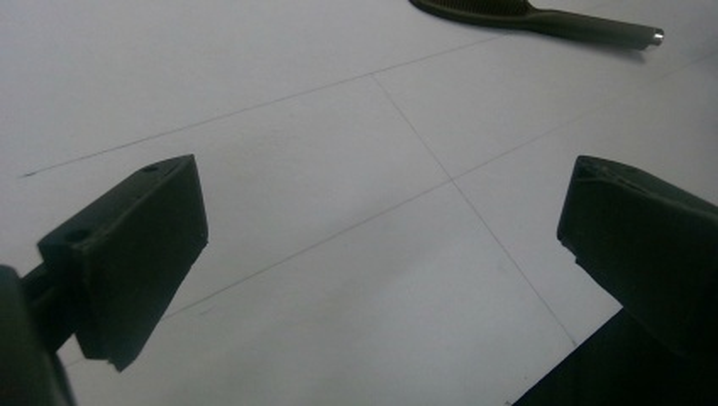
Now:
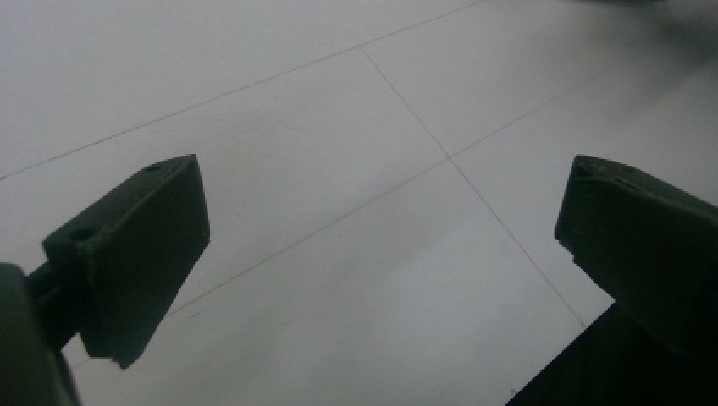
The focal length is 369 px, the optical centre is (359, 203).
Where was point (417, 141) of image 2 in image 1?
[422, 162]
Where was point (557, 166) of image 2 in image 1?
[552, 193]
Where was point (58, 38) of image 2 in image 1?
[95, 49]
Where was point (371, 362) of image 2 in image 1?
[373, 367]
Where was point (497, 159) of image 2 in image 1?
[495, 184]
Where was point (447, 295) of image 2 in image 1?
[447, 307]
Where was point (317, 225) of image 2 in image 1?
[326, 234]
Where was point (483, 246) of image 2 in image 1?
[481, 263]
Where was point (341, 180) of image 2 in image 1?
[350, 194]
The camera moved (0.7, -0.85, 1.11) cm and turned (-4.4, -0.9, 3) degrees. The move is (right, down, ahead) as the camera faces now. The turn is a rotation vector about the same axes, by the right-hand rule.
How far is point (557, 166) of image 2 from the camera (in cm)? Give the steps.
In image 1: (552, 193)
Lens distortion: small
With the camera's turn undone = (552, 193) rotated by (4.4, 0.9, -3) degrees = (559, 154)
Parallax in y = 154 - 166 = -12 px
Pixels from centre = 154 - 203 = -49 px
Depth = (focal length * move down - pixels from centre * move ahead) / parallax = (369 * (-0.85) - (-49) * 1.11) / (-12) = (-313.65 - (-54.39)) / (-12) = -259.26 / (-12) = 21.6 cm
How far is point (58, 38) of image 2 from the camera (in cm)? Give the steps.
In image 1: (95, 49)
Lens distortion: small
With the camera's turn undone = (95, 49) rotated by (4.4, 0.9, -3) degrees = (86, 31)
Parallax in x = 86 - 58 = 28 px
Pixels from centre = 86 - 359 = -273 px
Depth = (focal length * move right - pixels from centre * move ahead) / parallax = (369 * 0.7 - (-273) * 1.11) / 28 = (258.3 - (-303.03)) / 28 = 561.33 / 28 = 20.0 cm
